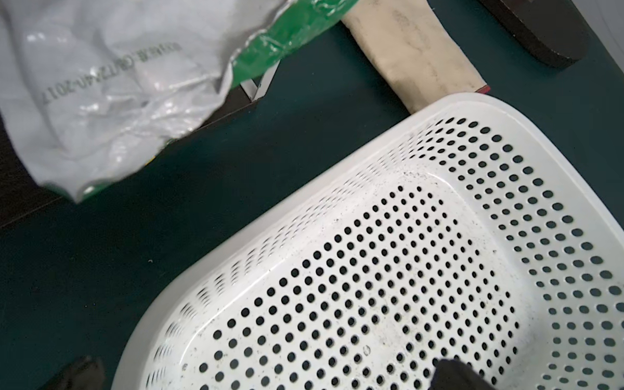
Along the camera's viewing axis, the spot at pixel (122, 389) is 14 cm out.
Along the camera's viewing axis, the spot at pixel (204, 51) is 9 cm out.
Along the camera's viewing axis, the spot at pixel (179, 339) is 22 cm out.
Along the camera's viewing axis, the spot at pixel (251, 324) is 25 cm out.
Along the camera's viewing axis, the spot at pixel (207, 170) is 27 cm out.
Along the camera's viewing axis, the spot at pixel (78, 385) is 8 cm out.
The spot at pixel (430, 216) is at a depth of 33 cm.
A straight line from the spot at pixel (251, 324) to the spot at pixel (204, 51) would be 20 cm long.
